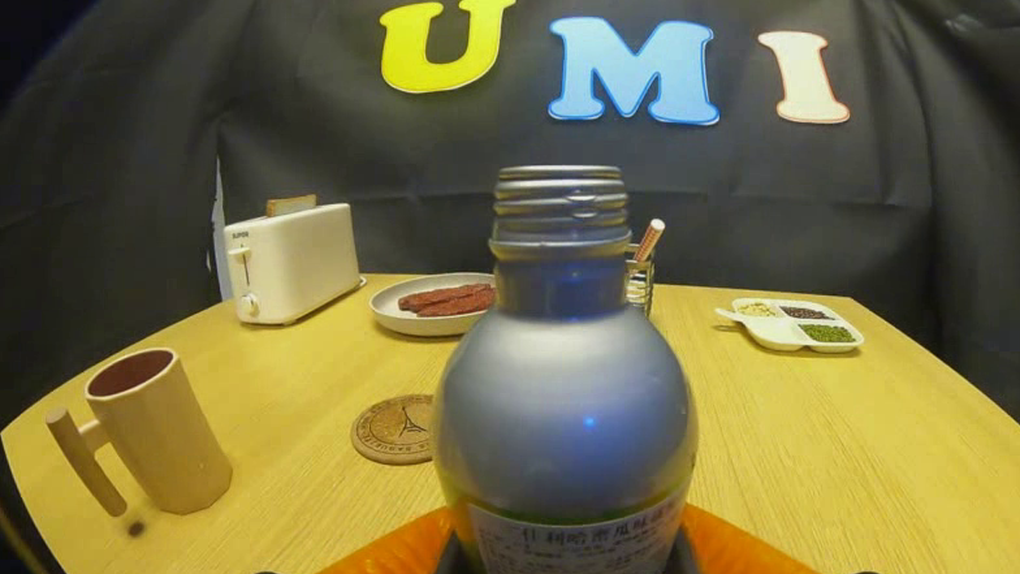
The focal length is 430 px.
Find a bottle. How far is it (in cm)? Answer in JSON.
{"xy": [565, 406], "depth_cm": 7.6}
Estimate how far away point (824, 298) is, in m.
0.610
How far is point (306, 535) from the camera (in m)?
0.172
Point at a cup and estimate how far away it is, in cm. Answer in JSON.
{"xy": [640, 270], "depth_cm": 42.6}
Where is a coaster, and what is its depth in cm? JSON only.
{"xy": [390, 426], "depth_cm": 28.1}
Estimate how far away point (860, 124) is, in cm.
57.3
